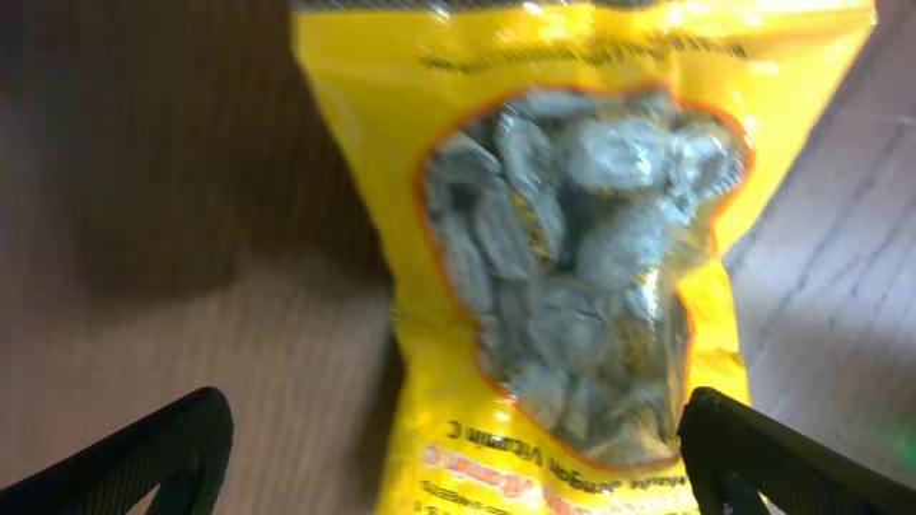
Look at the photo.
For a straight-on approach to the yellow packet at 570,135, what lateral and vertical repositioning does the gripper need first? Answer in a sentence.
Move 0.023 m to the right and 0.055 m up.

How far must you still advance to be level with the yellow packet at 570,135? Answer in a sentence.
That'd be 0.021 m.

